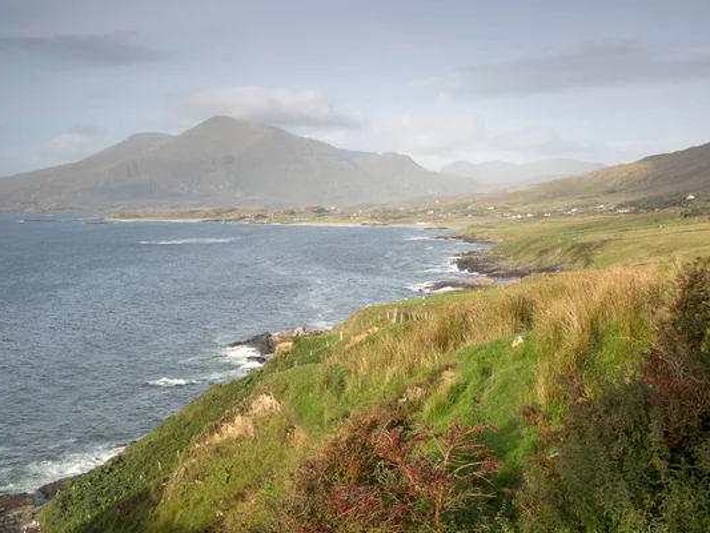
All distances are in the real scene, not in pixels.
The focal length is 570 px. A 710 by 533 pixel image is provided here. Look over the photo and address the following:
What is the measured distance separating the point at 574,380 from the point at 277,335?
2038 inches

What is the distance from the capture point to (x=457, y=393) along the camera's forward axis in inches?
473

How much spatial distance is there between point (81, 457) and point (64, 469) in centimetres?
143

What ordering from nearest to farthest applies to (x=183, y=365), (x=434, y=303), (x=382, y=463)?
(x=382, y=463) → (x=434, y=303) → (x=183, y=365)

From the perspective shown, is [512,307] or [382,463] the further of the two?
[512,307]

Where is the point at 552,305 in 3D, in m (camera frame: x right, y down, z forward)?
(4.82, 0.97, 13.89)

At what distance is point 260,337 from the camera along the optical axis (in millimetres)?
58269

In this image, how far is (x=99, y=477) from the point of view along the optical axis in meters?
27.4

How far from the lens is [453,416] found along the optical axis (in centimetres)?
1111

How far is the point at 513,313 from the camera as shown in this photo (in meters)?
16.4

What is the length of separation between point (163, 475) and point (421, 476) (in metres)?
20.4

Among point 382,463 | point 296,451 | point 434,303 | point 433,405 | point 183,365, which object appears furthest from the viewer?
point 183,365

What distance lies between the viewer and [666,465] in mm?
6534

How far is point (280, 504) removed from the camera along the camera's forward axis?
770 cm

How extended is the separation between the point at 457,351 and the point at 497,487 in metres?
6.13

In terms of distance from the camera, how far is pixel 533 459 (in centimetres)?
769

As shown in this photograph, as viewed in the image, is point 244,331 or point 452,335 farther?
point 244,331

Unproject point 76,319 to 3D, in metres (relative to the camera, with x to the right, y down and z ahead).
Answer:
(-35.80, 6.80, 74.27)

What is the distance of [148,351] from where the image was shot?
57.8 m

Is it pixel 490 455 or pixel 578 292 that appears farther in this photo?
pixel 578 292

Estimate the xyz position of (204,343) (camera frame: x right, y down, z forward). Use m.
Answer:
(-15.69, 8.01, 59.97)

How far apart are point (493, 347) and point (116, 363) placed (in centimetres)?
4825

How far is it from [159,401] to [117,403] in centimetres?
328
